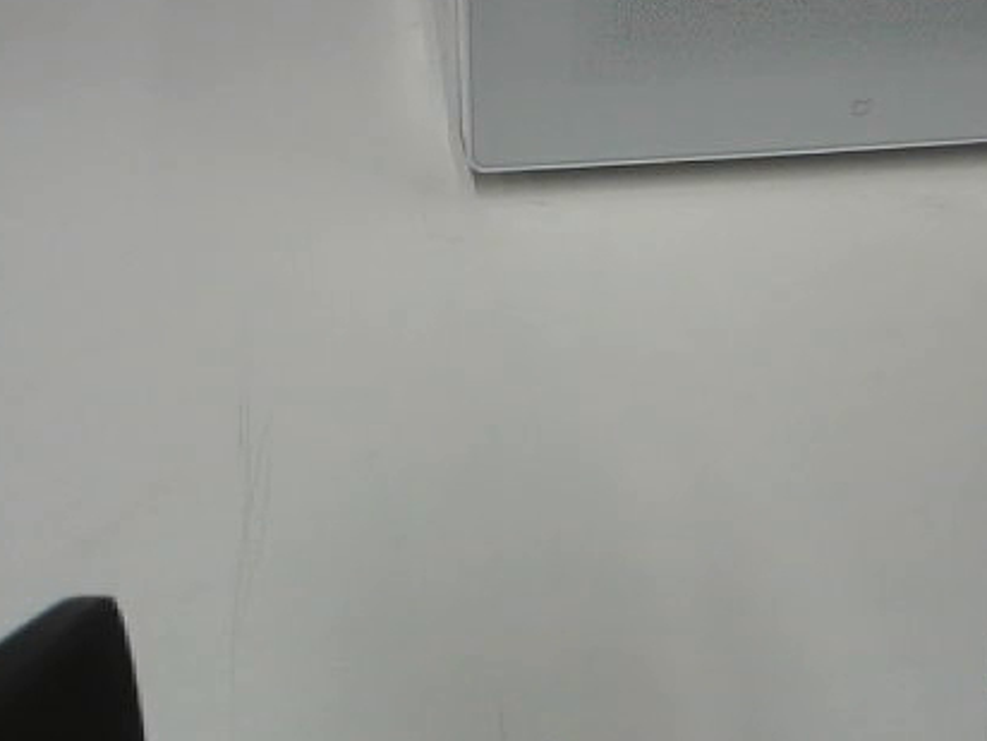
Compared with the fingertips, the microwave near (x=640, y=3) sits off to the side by 3 cm right.
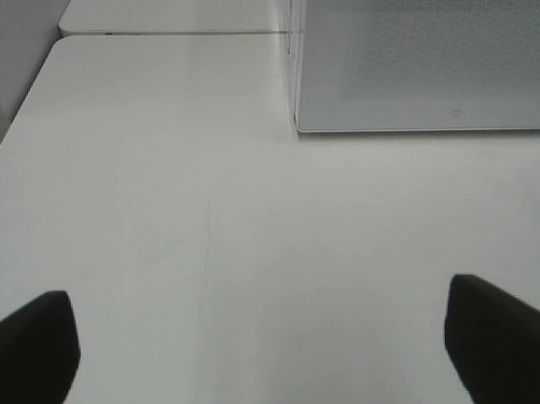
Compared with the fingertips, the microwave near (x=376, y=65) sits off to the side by 12 cm right.
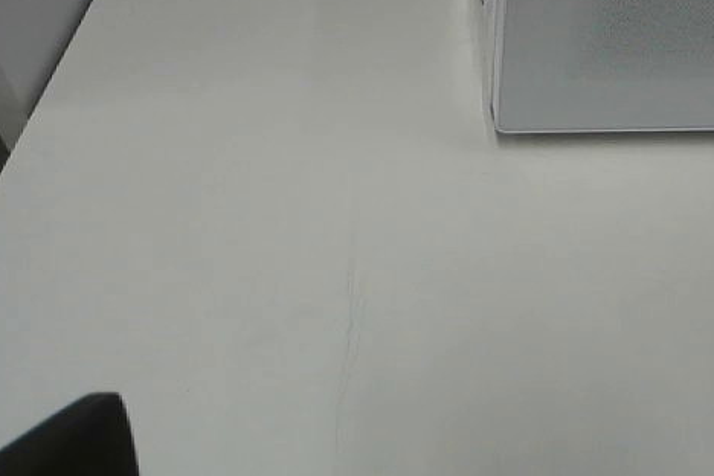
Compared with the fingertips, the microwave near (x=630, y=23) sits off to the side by 12 cm right.
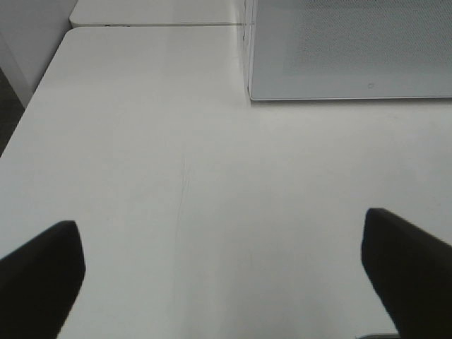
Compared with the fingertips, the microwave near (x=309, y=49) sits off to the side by 12 cm right.
